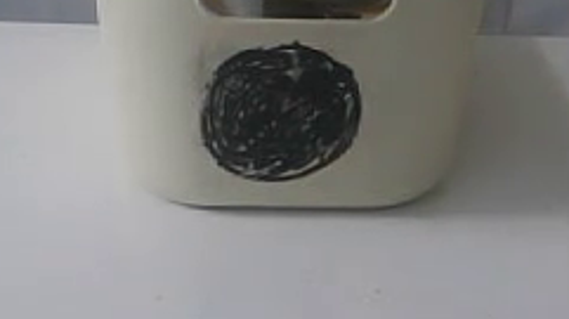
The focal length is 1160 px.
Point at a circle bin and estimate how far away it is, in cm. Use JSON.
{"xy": [246, 112], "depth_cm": 48.0}
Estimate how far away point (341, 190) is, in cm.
50.7
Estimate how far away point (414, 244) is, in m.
0.501
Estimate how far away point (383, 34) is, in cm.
46.1
